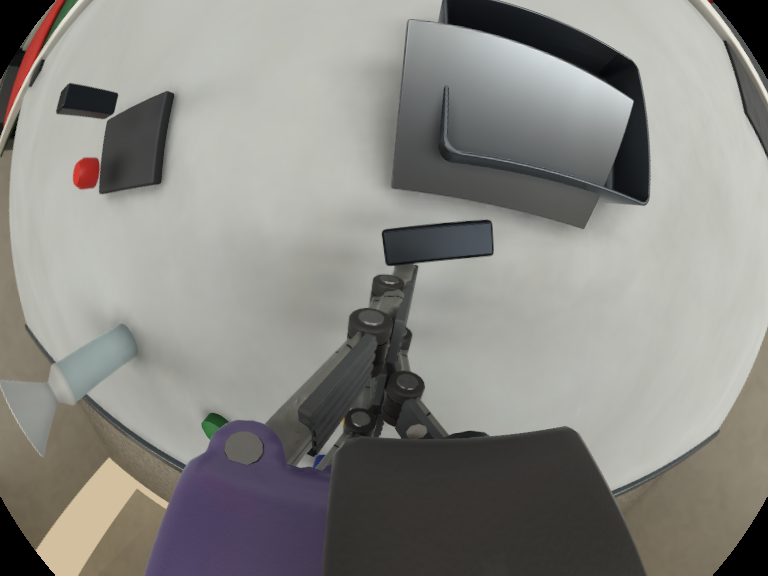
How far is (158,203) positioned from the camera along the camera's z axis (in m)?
0.191

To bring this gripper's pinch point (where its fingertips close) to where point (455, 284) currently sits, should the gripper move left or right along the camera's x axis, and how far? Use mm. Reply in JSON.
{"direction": "right", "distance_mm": 57}

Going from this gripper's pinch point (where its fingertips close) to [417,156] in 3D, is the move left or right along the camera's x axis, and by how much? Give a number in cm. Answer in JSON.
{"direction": "right", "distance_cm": 2.2}

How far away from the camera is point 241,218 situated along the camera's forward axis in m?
0.193

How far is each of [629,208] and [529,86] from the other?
16.7cm

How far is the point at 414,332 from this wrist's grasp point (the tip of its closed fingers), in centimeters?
6.7

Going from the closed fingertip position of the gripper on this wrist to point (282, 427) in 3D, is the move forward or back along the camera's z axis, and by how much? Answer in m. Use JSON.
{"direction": "back", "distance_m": 0.103}

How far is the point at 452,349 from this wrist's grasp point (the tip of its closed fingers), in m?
0.092

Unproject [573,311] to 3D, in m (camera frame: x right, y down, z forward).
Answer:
(0.174, 0.022, 0.198)

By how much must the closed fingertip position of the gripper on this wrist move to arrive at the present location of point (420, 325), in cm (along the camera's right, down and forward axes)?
(3.1, 0.7, 5.8)

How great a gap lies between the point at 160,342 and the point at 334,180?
0.292m

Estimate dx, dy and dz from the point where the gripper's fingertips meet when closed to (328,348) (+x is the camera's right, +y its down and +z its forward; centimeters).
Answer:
(-4.7, 3.0, 7.0)

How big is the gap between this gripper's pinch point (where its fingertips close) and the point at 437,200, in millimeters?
100

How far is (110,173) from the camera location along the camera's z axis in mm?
167

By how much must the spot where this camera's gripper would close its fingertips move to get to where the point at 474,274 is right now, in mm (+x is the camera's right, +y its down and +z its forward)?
(72, -33, 43)

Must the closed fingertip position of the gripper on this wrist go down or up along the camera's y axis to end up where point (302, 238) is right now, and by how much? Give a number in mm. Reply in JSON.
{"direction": "up", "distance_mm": 61}

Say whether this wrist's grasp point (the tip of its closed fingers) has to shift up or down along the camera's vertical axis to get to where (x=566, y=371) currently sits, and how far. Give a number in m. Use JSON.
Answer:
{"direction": "down", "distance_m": 0.063}

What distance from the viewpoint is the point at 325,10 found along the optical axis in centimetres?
13.2

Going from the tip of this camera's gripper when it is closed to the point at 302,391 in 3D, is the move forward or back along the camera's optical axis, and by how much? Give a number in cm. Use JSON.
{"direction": "back", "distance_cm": 9.8}

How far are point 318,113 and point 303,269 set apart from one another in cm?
12.4
